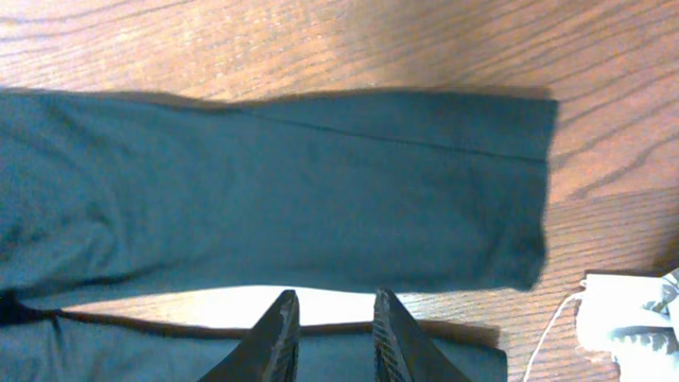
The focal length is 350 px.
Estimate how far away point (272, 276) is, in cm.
25.6
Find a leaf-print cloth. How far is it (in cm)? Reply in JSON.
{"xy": [628, 312], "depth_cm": 20.6}
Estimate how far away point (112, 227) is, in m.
0.274
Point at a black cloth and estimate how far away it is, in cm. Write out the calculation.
Position in the image: (354, 192)
Endpoints: (277, 104), (278, 283)
Apparent span = √((278 − 277)² + (283 − 104)²) = 179 px
Physical span ≈ 13.2 cm
Depth = focal length × physical span / apparent span = 350 × 13.2 / 179 = 25.8 cm
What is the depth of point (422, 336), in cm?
6.7
